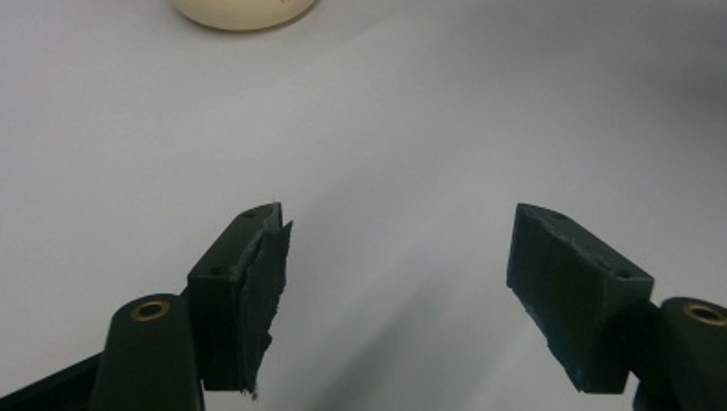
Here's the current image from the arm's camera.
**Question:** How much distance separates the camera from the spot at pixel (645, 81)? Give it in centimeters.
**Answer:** Approximately 23.0cm.

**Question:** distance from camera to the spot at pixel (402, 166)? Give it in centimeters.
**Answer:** Approximately 19.7cm.

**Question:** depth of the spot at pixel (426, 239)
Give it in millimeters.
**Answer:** Approximately 177mm.

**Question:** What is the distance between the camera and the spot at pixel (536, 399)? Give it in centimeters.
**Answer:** Approximately 14.4cm.

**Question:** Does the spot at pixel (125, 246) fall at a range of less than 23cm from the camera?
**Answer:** Yes.

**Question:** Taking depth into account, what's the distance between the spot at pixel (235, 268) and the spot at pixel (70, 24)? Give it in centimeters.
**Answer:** Approximately 26.8cm.

